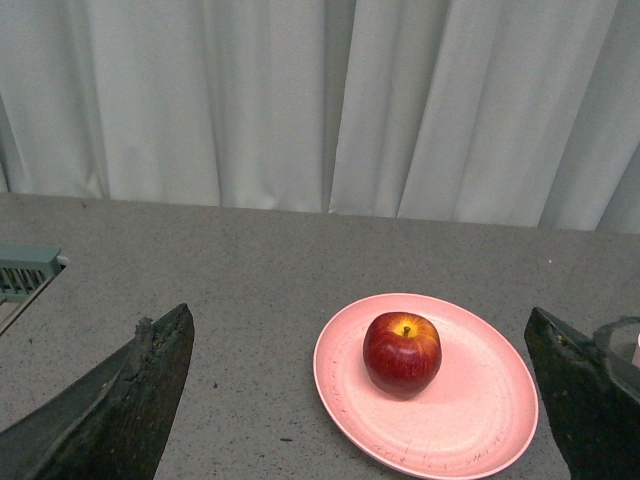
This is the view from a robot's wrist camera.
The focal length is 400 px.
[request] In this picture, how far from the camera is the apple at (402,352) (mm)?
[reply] Approximately 372mm.
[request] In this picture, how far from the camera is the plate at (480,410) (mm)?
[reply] Approximately 398mm.
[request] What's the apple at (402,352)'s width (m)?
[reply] I'd put it at 0.075m.
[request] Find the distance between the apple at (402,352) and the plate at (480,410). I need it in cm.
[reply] Somewhere around 11.0cm.
